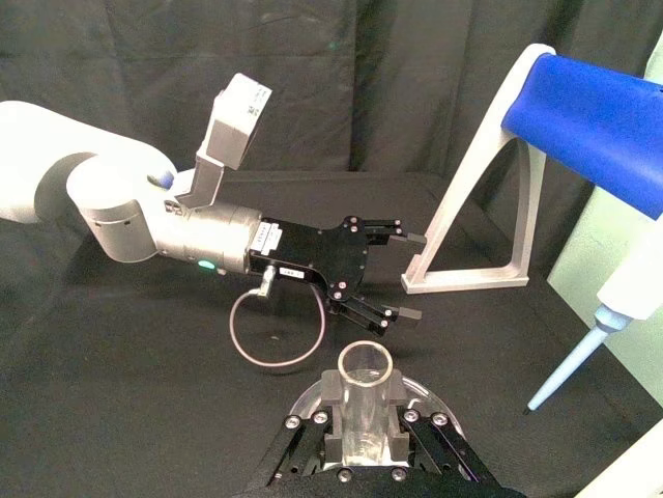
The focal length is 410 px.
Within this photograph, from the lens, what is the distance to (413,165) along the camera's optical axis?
2.673 feet

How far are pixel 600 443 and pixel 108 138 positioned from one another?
52.0cm

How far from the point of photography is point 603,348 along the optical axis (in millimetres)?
449

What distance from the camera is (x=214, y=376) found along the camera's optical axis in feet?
1.236

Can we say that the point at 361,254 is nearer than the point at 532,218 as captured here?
Yes

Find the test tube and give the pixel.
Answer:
(366, 376)

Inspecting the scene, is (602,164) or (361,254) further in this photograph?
(361,254)

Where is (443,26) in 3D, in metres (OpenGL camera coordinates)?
(0.185, 0.366, -0.663)

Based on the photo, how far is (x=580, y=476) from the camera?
1.098ft

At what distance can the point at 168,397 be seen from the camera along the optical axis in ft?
1.166

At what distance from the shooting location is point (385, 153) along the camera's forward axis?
79.6 centimetres

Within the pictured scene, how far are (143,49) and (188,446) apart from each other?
602 mm

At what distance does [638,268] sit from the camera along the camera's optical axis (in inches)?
8.80

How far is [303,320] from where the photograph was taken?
0.444 meters

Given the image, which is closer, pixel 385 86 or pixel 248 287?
pixel 248 287

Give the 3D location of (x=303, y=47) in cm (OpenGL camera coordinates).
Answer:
(-4.5, 32.7, -65.6)

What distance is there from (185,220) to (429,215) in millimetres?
444

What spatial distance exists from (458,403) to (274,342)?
187 mm
